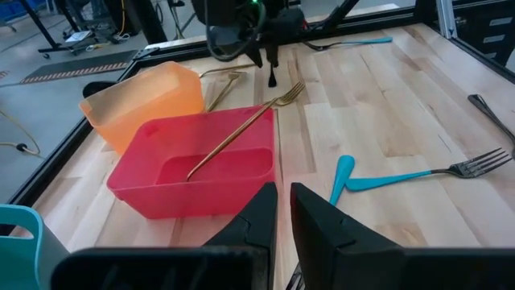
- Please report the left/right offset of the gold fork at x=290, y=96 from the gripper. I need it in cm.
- Right: 4.4 centimetres
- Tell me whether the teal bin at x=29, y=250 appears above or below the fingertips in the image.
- Below
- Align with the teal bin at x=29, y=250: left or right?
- Left
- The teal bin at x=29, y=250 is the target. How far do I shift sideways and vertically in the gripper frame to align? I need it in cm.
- Left: 22.4 centimetres / down: 11.5 centimetres
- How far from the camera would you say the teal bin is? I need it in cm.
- About 23.9 centimetres
